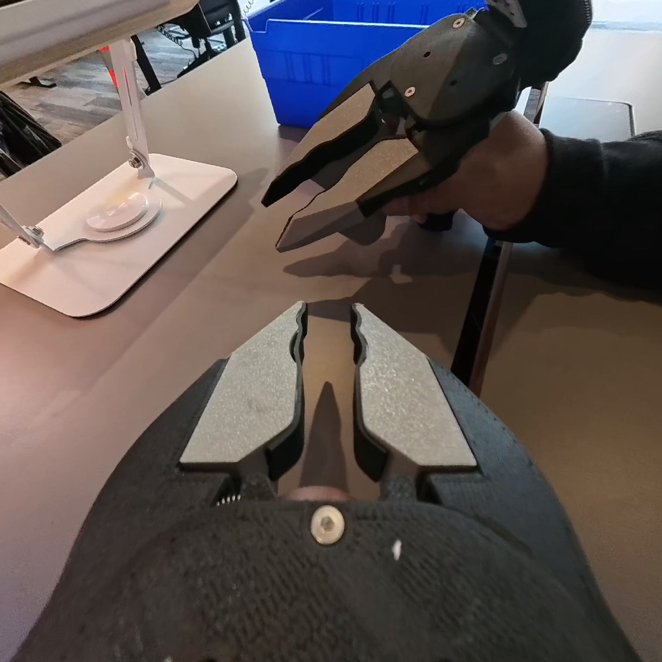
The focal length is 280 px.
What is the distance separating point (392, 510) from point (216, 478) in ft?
0.122

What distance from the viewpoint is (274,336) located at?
104 millimetres

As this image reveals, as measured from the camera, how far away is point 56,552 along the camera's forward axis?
0.491 feet

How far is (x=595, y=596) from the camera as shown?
0.148 ft

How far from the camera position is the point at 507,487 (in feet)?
0.195

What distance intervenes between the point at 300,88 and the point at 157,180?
0.662 ft

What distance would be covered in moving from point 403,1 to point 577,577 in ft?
1.920

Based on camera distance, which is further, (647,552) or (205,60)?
(205,60)

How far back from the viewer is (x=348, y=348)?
0.201 metres

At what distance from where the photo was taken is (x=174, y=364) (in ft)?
0.671

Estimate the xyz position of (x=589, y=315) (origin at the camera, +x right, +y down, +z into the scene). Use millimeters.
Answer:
(186, -11, 201)

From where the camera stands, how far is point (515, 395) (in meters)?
0.176

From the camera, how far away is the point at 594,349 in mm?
187

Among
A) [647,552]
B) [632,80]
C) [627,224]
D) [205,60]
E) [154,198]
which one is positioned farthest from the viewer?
[205,60]

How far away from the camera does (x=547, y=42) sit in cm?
13.1

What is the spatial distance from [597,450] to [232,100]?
23.81 inches

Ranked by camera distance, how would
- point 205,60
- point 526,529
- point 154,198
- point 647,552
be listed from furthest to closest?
point 205,60 > point 154,198 > point 647,552 > point 526,529

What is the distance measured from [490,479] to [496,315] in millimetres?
176

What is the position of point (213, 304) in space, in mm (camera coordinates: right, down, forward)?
(-97, -22, 231)

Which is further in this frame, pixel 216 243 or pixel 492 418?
pixel 216 243

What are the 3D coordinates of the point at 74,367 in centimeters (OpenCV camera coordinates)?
(-19.3, 2.7, 20.9)

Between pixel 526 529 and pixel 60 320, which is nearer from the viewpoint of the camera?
pixel 526 529

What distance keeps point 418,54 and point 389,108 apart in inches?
1.07
